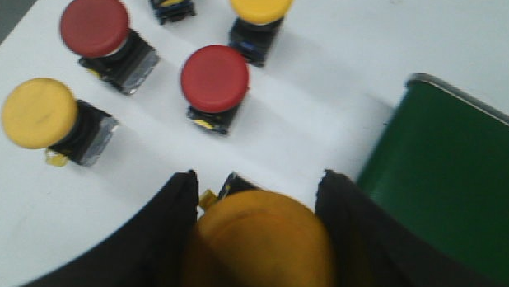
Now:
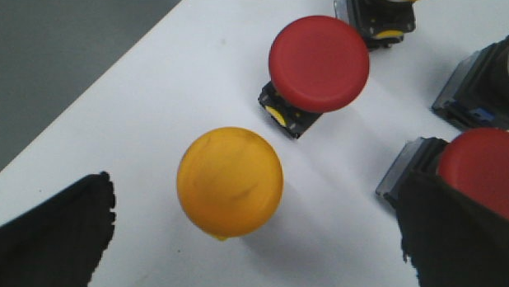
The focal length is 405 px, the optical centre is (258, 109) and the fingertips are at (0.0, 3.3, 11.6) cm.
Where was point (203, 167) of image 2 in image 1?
[16, 106]
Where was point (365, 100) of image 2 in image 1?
[176, 53]
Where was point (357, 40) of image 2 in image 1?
[117, 2]
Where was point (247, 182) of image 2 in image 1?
[47, 109]
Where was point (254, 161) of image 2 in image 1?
[50, 95]
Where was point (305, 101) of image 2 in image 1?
[88, 50]
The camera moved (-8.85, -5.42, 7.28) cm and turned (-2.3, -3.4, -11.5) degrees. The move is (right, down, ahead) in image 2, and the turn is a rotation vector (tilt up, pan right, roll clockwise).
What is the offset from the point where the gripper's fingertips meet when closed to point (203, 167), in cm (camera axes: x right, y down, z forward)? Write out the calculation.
In image 1: (16, 106)
Lens distortion: small
Corrected for the turn = (16, 106) rotated by (2.3, 3.4, 11.5) degrees = (53, 46)
Shift in x = 53 - 203 = -150 px
Pixels from centre = 53 - 258 = -205 px
Depth = (focal length * move right - pixels from centre * move ahead) / shift = (405 * (-8.85) - (-205) * 7.28) / (-150) = (-3584.25 - (-1492.4)) / (-150) = -2091.85 / (-150) = 13.9 cm
Right of the camera = (x - centre x) * depth / focal length = (203 - 258) * 13.9 / 405 = -1.9 cm
Down from the camera = (y - centre y) * depth / focal length = (167 - 109) * 13.9 / 405 = 2.0 cm
Offset = (right, down, depth) - fingertips = (-1.9, 2.0, 13.9) - (0.0, 3.3, 11.6) = (-1.9, -1.3, 2.3) cm
Between the fingers? no
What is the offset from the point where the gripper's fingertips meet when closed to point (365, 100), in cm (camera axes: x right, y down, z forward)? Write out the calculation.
In image 1: (176, 53)
Lens distortion: small
Corrected for the turn = (176, 53) rotated by (2.3, 3.4, 11.5) degrees = (214, 24)
Shift in x = 214 - 365 = -151 px
Pixels from centre = 214 - 258 = -44 px
Depth = (focal length * move right - pixels from centre * move ahead) / shift = (405 * (-8.85) - (-44) * 7.28) / (-151) = (-3584.25 - (-320.32)) / (-151) = -3263.93 / (-151) = 21.6 cm
Right of the camera = (x - centre x) * depth / focal length = (365 - 258) * 21.6 / 405 = 5.7 cm
Down from the camera = (y - centre y) * depth / focal length = (100 - 109) * 21.6 / 405 = -0.5 cm
Offset = (right, down, depth) - fingertips = (5.7, -0.5, 21.6) - (0.0, 3.3, 11.6) = (5.7, -3.8, 10.0) cm
Between the fingers? no
